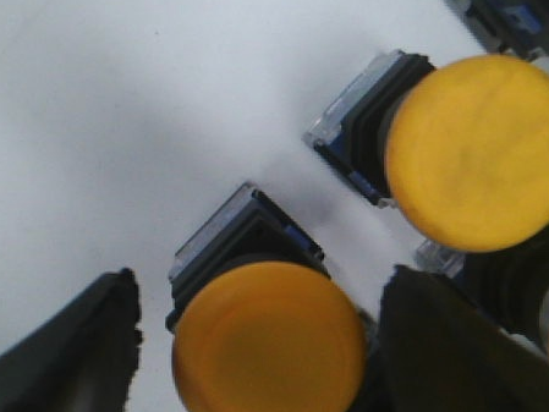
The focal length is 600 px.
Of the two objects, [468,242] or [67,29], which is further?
[67,29]

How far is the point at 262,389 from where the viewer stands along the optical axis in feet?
0.39

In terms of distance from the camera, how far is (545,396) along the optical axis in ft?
0.25

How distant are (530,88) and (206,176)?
10.1 cm

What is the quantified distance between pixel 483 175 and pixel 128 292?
0.07 meters

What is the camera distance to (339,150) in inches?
6.51

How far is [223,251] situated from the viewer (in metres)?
0.16

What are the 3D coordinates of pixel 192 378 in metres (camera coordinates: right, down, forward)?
(-0.016, 0.034, 0.119)

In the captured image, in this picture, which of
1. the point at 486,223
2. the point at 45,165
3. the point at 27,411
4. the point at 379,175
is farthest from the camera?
the point at 45,165

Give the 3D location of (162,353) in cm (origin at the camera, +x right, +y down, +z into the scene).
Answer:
(-3.6, 4.8, 19.6)

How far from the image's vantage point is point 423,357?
0.338ft

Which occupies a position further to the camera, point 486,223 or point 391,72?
point 391,72

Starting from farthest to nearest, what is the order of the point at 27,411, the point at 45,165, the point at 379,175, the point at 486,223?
the point at 45,165
the point at 379,175
the point at 486,223
the point at 27,411

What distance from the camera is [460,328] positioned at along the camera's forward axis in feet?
0.32

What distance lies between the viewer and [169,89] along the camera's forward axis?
180 mm

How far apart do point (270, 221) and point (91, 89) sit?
0.07 metres

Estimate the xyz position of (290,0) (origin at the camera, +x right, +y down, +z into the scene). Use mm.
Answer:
(5, -62, 179)

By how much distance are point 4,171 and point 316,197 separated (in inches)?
3.75

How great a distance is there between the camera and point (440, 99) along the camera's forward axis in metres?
0.11

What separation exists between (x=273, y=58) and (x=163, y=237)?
2.58 inches

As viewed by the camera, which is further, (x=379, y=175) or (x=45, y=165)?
(x=45, y=165)

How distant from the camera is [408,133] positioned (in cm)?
11.5

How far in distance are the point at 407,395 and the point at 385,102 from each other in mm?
78
